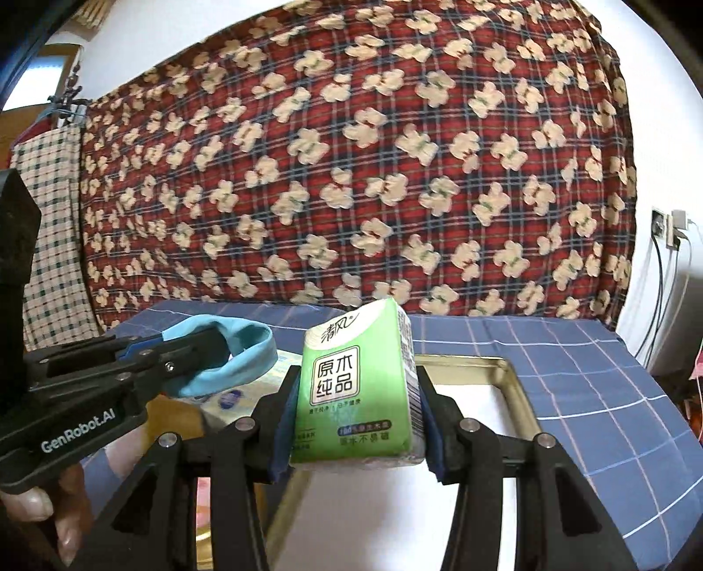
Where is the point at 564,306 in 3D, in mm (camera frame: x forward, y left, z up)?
(463, -462, -8)

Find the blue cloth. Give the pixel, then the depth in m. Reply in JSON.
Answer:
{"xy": [250, 351], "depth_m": 0.124}

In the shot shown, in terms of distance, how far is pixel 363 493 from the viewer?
0.599 ft

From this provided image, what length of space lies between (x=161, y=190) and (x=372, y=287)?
582 mm

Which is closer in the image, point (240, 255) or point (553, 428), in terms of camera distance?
point (553, 428)

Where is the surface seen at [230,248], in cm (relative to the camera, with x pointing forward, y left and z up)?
(53.8, 27.1, 11.7)

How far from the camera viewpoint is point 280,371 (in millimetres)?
274

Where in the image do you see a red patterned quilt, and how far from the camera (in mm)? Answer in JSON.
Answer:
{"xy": [351, 175], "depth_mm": 445}

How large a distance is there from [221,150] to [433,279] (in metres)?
0.52

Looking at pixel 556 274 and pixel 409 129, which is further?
pixel 556 274

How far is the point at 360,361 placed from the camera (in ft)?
0.32

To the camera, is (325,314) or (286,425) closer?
(286,425)

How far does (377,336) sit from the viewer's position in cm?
10.2

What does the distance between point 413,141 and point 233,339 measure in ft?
1.45

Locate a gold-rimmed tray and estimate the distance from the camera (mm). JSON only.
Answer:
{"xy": [512, 386], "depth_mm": 252}

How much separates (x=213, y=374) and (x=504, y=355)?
40.3 cm

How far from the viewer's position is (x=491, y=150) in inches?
15.39

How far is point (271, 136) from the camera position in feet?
1.41

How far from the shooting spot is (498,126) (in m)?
0.37

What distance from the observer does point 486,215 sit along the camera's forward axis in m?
0.44
